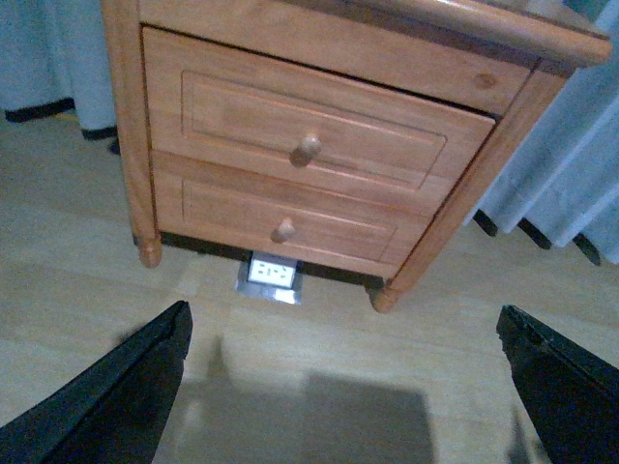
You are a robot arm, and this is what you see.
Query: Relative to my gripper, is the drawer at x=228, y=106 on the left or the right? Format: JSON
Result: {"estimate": "left"}
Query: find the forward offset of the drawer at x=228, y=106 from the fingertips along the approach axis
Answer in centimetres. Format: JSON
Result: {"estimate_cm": 34.9}
